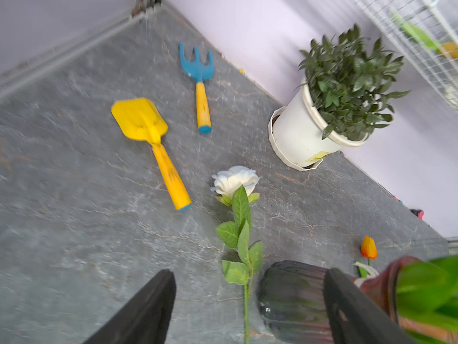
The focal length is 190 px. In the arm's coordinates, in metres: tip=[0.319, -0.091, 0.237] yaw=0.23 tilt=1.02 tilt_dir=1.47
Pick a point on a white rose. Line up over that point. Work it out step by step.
White rose: pixel (239, 176)
Where the gripper would land: (171, 276)
Error right in the image ≈ 0.070 m
Error up in the image ≈ 0.133 m
Image right, in the arm's axes = (cos(yaw), sin(yaw)) = (cos(0.23), sin(0.23)) = (0.974, 0.228)
Image up, in the arm's axes = (-sin(yaw), cos(yaw)) = (-0.228, 0.974)
Move = error right × image right + error up × image up = 0.070 × (0.974, 0.228) + 0.133 × (-0.228, 0.974) = (0.038, 0.146) m
Goal = tip + move = (0.319, -0.091) + (0.038, 0.146) = (0.357, 0.055) m
Length of the move = √(0.038² + 0.146²) = 0.151 m
Lined up before moving (within 0.02 m)? 0.151 ≥ 0.02, so no
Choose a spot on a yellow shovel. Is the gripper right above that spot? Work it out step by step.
Yellow shovel: pixel (143, 125)
Where the gripper would land: (171, 276)
Error right in the image ≈ -0.079 m
Error up in the image ≈ 0.196 m
Image right, in the arm's axes = (cos(yaw), sin(yaw)) = (cos(0.23), sin(0.23)) = (0.974, 0.228)
Image up, in the arm's axes = (-sin(yaw), cos(yaw)) = (-0.228, 0.974)
Move = error right × image right + error up × image up = -0.079 × (0.974, 0.228) + 0.196 × (-0.228, 0.974) = (-0.122, 0.173) m
Goal = tip + move = (0.319, -0.091) + (-0.122, 0.173) = (0.197, 0.082) m
Length of the move = √((-0.122)² + 0.173²) = 0.212 m
Lined up (within 0.02 m)? 0.212 ≥ 0.02, so no
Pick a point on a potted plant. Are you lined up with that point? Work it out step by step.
Potted plant: pixel (336, 110)
Where the gripper would land: (171, 276)
Error right in the image ≈ 0.203 m
Error up in the image ≈ 0.236 m
Image right, in the arm's axes = (cos(yaw), sin(yaw)) = (cos(0.23), sin(0.23)) = (0.974, 0.228)
Image up, in the arm's axes = (-sin(yaw), cos(yaw)) = (-0.228, 0.974)
Move = error right × image right + error up × image up = 0.203 × (0.974, 0.228) + 0.236 × (-0.228, 0.974) = (0.144, 0.276) m
Goal = tip + move = (0.319, -0.091) + (0.144, 0.276) = (0.463, 0.185) m
Length of the move = √(0.144² + 0.276²) = 0.311 m
Lined up (within 0.02 m)? 0.311 ≥ 0.02, so no
